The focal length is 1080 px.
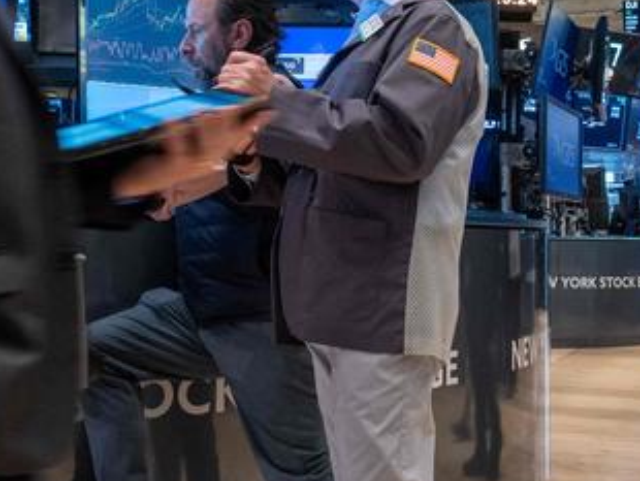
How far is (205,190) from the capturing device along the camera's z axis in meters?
1.90

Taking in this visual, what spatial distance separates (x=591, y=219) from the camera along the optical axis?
11.3 m

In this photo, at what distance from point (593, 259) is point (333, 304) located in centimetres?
886

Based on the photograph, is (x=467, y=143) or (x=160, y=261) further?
(x=160, y=261)

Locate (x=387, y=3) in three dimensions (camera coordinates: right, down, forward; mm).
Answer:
(133, -469, 2122)

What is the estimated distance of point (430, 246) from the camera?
1976mm

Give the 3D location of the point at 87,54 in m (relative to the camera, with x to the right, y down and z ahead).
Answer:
(-0.79, -0.63, 3.61)

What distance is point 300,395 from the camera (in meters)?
2.52

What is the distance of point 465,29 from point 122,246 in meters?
1.07

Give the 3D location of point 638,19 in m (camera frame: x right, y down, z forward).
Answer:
(4.72, -3.28, 16.04)

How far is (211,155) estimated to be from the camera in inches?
48.0

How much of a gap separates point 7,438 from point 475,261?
274cm

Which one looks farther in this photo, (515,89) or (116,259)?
(515,89)

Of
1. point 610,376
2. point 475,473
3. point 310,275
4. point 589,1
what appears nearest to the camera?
point 310,275

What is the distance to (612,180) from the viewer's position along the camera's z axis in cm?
1472

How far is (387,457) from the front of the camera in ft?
6.32

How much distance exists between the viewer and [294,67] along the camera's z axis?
4757 mm

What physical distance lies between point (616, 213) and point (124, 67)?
8958 mm

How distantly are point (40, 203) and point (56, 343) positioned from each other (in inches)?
5.0

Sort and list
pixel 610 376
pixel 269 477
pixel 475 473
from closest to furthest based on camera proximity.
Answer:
pixel 269 477
pixel 475 473
pixel 610 376

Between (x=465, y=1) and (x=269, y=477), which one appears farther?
(x=465, y=1)

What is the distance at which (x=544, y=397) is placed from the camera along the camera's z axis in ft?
14.3

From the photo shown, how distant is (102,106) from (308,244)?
1.82 meters
